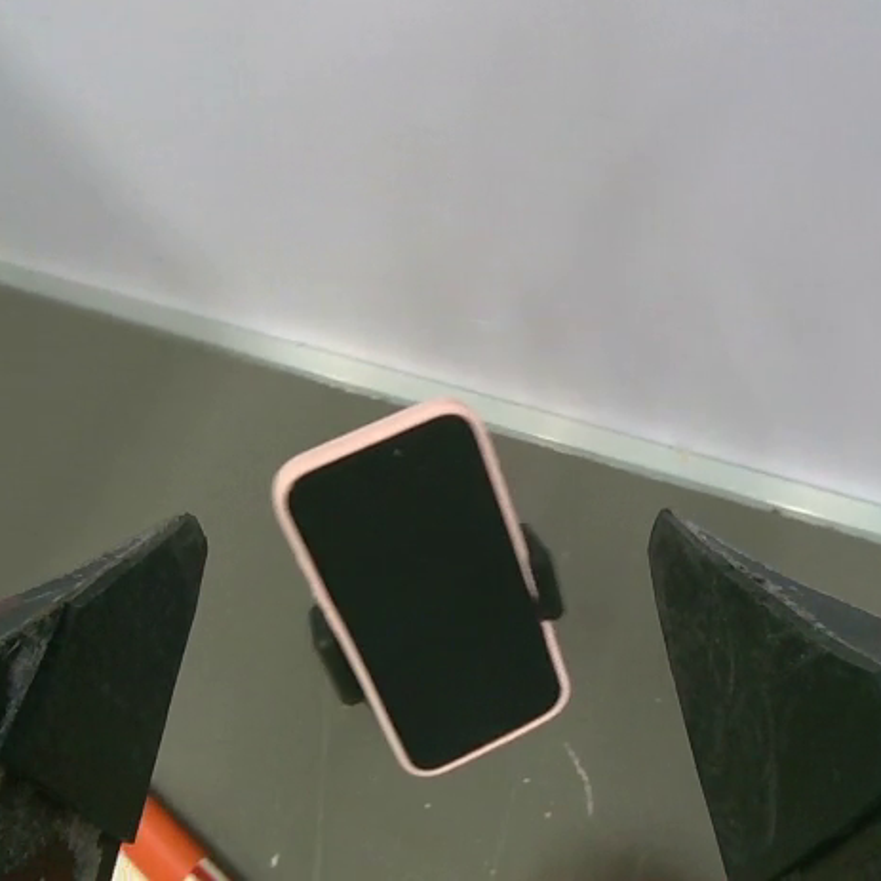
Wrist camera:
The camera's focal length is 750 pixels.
The distance from the gripper fingertips to the black phone stand at (550, 606) is what (centimeters)?
=> 15.9 centimeters
